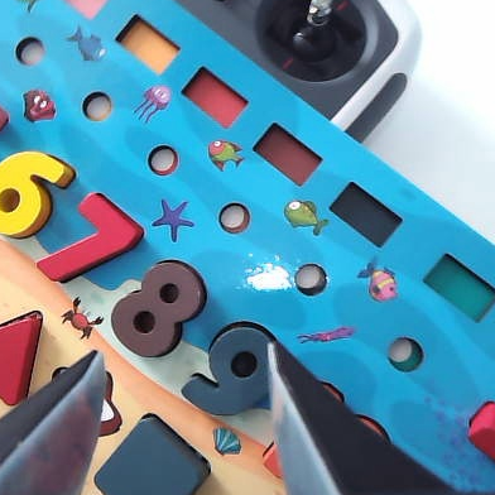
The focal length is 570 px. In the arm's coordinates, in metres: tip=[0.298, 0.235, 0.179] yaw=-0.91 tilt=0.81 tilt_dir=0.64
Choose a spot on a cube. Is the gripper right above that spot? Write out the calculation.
Cube: at (152, 475)
Going straight down, the gripper lands at: (177, 412)
Gap right in the picture ≈ -0.007 m
Gap up in the picture ≈ -0.024 m
Picture right, in the arm's axes = (cos(yaw), sin(yaw)) = (cos(-0.91), sin(-0.91)) = (0.614, -0.790)
Picture up, in the arm's axes = (-sin(yaw), cos(yaw)) = (0.790, 0.614)
Move = gap right * picture right + gap up * picture up = -0.007 * (0.614, -0.790) + (-0.024) * (0.790, 0.614) = (-0.023, -0.009) m
Goal = tip + move = (0.298, 0.235) + (-0.023, -0.009) = (0.275, 0.226) m
Distance to move = sqrt((-0.023)^2 + (-0.009)^2) = 0.025 m
Lined up (within 0.02 m)? 0.025 >= 0.02, so no
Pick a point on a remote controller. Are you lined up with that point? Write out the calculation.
Remote controller: at (313, 29)
Going straight down, the gripper lands at: (177, 412)
Gap right in the picture ≈ 0.046 m
Gap up in the picture ≈ 0.165 m
Picture right, in the arm's axes = (cos(yaw), sin(yaw)) = (cos(-0.91), sin(-0.91)) = (0.614, -0.790)
Picture up, in the arm's axes = (-sin(yaw), cos(yaw)) = (0.790, 0.614)
Move = gap right * picture right + gap up * picture up = 0.046 * (0.614, -0.790) + 0.165 * (0.790, 0.614) = (0.159, 0.065) m
Goal = tip + move = (0.298, 0.235) + (0.159, 0.065) = (0.457, 0.300) m
Distance to move = sqrt(0.159^2 + 0.065^2) = 0.172 m
Lined up (within 0.02 m)? 0.172 >= 0.02, so no
